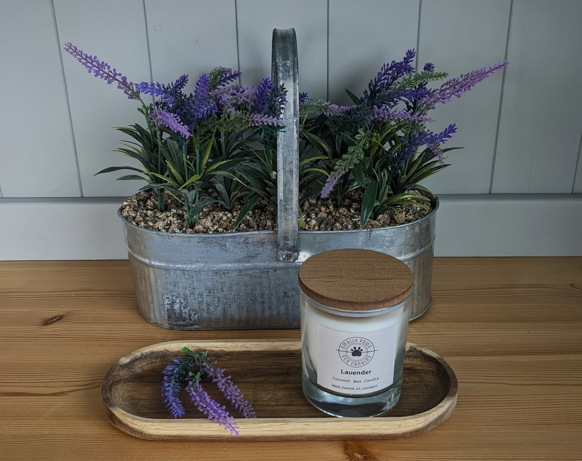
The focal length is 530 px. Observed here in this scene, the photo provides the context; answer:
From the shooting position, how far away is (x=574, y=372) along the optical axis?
1.72ft

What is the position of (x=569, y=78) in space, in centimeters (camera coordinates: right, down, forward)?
(37, -20, 70)

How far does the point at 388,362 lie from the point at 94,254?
51 cm

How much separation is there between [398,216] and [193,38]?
349 millimetres

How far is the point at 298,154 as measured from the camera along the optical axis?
1.80 feet

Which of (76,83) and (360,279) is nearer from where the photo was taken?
(360,279)

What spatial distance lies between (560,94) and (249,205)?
18.1 inches

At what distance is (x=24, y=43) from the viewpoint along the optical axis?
2.25 feet

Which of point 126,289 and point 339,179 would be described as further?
point 126,289

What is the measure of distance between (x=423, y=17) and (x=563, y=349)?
431mm

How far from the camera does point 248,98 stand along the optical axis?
0.53 meters

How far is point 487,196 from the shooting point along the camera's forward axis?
29.8 inches

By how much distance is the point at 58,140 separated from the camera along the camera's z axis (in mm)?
735

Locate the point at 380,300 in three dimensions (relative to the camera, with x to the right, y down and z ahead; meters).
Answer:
(0.07, 0.06, 0.41)

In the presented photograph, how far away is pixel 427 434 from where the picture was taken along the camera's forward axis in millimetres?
449

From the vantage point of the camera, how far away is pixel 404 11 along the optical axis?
67cm

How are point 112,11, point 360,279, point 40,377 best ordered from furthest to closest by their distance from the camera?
point 112,11 > point 40,377 > point 360,279

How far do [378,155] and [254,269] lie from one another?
19 cm

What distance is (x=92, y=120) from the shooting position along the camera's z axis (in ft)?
2.38

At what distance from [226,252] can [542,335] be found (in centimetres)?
36

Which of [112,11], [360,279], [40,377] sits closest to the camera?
[360,279]

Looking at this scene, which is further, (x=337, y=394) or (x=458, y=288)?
(x=458, y=288)

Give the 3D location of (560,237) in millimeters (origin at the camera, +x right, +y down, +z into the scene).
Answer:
(387, 10, 756)
